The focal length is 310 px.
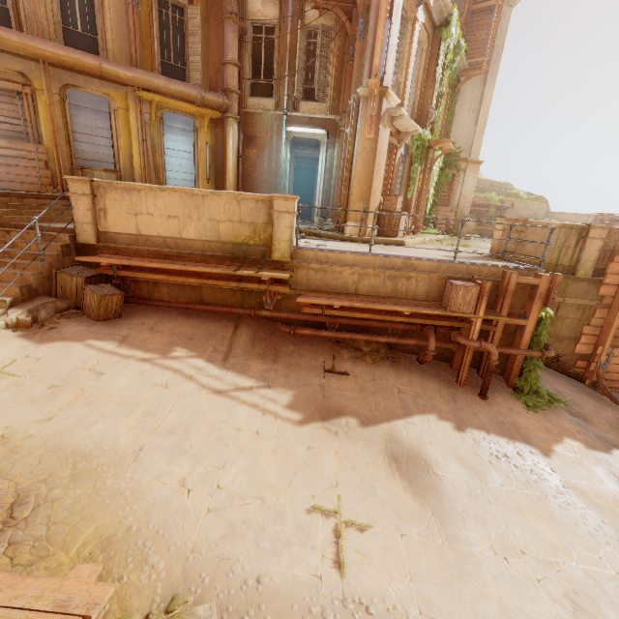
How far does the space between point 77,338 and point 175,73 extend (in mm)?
11871

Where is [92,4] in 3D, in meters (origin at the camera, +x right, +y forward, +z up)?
(-7.27, 10.36, 10.21)

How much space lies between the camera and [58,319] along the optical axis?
646cm

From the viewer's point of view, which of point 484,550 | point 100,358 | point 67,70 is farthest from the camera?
point 67,70

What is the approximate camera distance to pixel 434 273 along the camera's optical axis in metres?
7.43

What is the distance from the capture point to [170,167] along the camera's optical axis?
42.3 feet

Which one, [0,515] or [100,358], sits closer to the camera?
[0,515]

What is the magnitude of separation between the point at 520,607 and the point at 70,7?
58.9ft

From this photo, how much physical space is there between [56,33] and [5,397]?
11.9 metres

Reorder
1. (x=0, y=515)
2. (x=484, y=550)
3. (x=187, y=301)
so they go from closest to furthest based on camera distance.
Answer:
(x=0, y=515)
(x=484, y=550)
(x=187, y=301)

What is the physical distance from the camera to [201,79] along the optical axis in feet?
40.5

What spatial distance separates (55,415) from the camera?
14.7 ft

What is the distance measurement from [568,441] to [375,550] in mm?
5562

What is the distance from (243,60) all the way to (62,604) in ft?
51.8

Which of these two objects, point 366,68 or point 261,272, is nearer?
point 261,272

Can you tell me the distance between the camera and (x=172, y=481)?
157 inches

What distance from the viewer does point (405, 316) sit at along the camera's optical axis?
744 centimetres

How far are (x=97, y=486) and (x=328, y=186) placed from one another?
42.9 ft

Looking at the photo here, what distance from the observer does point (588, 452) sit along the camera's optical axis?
6.50m

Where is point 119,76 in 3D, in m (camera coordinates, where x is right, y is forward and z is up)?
(-6.22, 10.12, 7.61)

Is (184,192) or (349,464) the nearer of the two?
(349,464)

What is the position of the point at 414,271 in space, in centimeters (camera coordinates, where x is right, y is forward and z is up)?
(253, 745, 92)

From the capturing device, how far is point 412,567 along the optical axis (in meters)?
3.68
